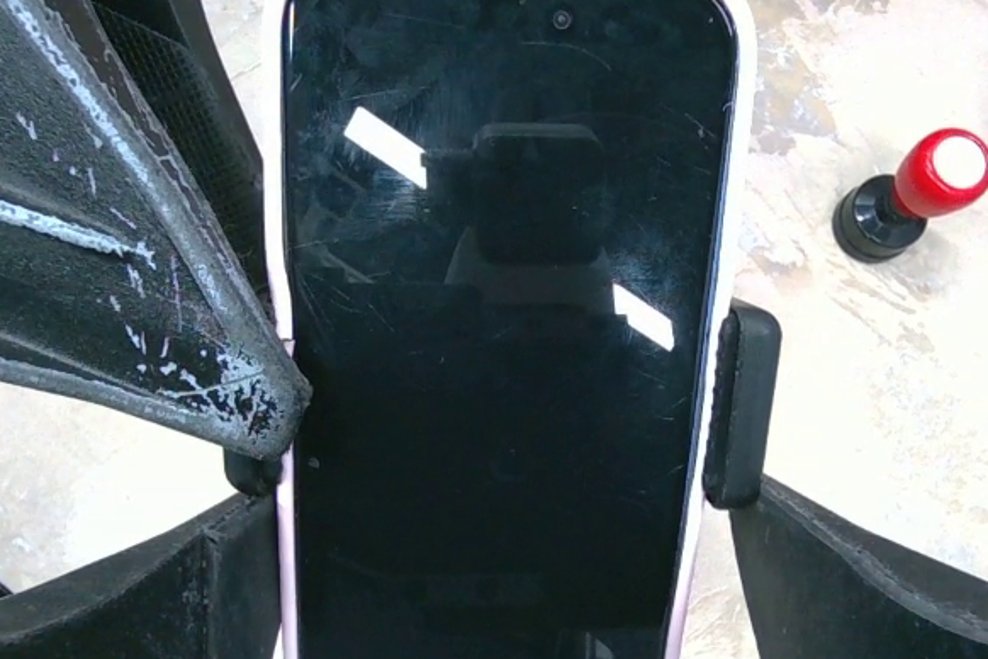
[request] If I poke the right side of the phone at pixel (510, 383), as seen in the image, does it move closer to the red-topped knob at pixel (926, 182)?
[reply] No.
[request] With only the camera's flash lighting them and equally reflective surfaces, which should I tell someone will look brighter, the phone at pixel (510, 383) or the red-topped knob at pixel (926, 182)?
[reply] The phone.
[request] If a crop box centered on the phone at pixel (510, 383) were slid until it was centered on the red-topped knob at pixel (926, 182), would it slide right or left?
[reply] Right.
